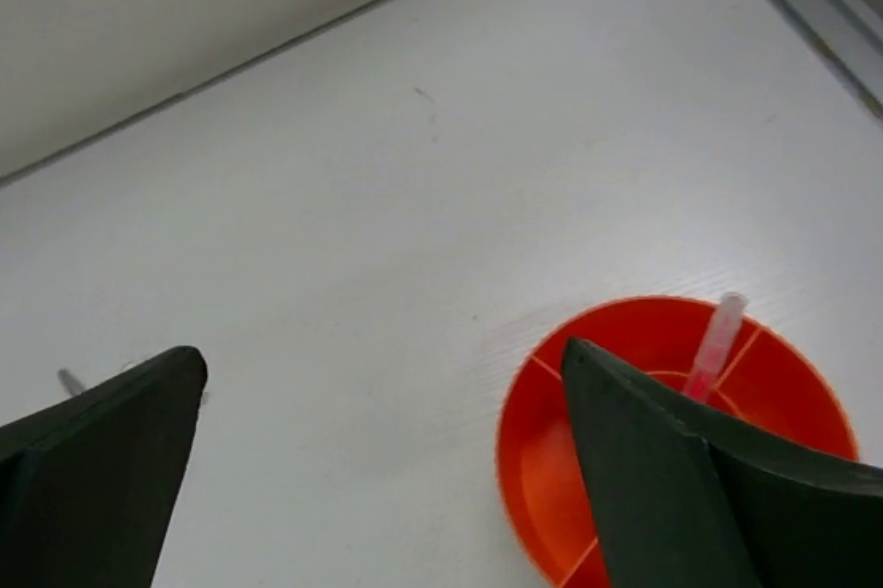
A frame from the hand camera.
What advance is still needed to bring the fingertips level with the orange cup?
6.2 cm
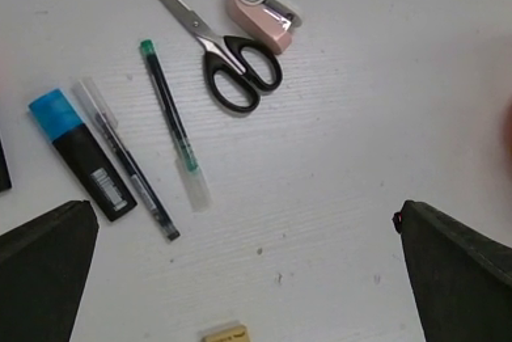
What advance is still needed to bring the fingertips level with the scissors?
24.7 cm
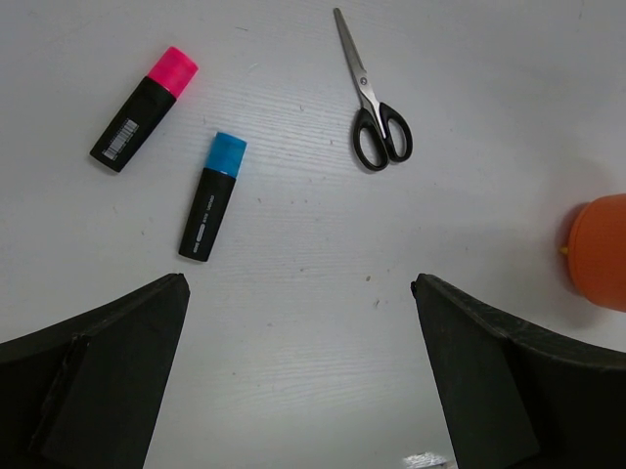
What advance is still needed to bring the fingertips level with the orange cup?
18.7 cm
